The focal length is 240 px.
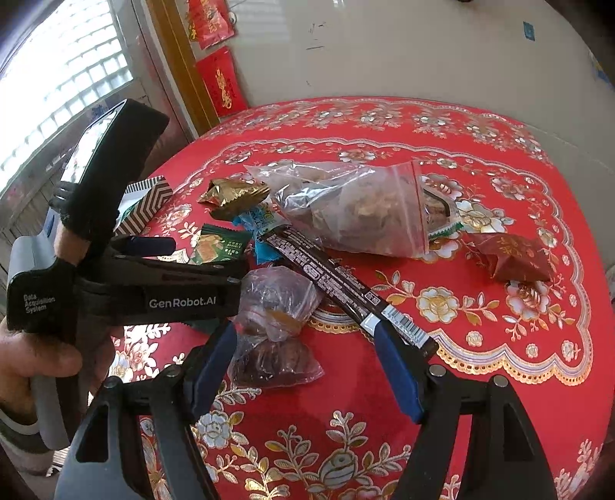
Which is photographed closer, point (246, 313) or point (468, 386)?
point (468, 386)

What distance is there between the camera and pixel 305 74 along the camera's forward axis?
0.508 meters

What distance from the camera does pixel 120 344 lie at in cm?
17.5

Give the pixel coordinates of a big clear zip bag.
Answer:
[353,208]

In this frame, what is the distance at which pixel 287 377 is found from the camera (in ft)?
0.362

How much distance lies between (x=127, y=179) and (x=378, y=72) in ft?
2.007

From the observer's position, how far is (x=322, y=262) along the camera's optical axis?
15.7 centimetres

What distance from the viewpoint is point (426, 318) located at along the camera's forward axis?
136 millimetres

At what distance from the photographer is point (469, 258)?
0.506ft

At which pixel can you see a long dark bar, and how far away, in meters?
(338, 285), 0.146 meters

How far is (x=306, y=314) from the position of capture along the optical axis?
0.460ft

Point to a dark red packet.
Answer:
(511, 258)

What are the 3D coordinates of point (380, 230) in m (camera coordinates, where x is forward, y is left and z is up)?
(0.134, -0.045, 0.017)

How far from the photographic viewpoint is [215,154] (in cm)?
41.3

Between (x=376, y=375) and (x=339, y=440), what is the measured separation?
45 millimetres

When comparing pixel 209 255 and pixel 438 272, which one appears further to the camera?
pixel 209 255

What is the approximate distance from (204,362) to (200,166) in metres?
0.408

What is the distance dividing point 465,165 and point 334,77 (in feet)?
1.528

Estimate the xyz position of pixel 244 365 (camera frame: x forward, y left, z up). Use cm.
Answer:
(11.4, 3.2, -5.6)

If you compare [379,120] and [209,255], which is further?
[379,120]
